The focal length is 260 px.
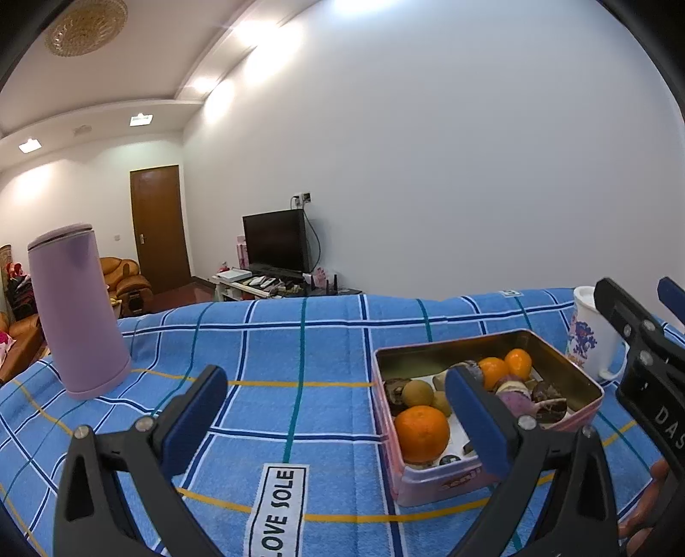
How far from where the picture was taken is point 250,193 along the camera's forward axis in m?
2.289

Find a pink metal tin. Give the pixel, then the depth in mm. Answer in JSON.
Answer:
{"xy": [433, 484], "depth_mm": 121}

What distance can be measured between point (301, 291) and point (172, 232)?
3454mm

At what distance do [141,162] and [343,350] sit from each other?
4753 millimetres

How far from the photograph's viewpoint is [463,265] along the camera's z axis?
1182 mm

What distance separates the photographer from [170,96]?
2309 mm

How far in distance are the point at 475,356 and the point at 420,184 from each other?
117.1 cm

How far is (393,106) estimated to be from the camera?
1150mm

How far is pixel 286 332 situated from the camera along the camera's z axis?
0.326m

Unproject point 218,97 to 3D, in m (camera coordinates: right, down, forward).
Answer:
(-1.464, -2.462, 2.369)

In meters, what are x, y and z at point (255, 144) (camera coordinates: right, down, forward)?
(-0.727, -1.366, 2.054)

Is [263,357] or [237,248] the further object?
[237,248]

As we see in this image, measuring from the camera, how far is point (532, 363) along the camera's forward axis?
9.62 inches

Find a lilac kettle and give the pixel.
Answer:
(75, 313)

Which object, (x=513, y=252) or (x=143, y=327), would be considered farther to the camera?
(x=513, y=252)

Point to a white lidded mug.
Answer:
[593,334]

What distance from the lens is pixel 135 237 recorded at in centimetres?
326.0

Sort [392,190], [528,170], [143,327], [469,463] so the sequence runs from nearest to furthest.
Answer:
[469,463]
[143,327]
[528,170]
[392,190]

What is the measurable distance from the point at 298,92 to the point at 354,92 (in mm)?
571

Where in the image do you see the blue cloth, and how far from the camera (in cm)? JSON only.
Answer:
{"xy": [278, 364], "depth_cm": 30.3}

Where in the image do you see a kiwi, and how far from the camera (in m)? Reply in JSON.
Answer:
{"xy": [418, 392], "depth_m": 0.204}

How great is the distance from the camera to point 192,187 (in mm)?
3402
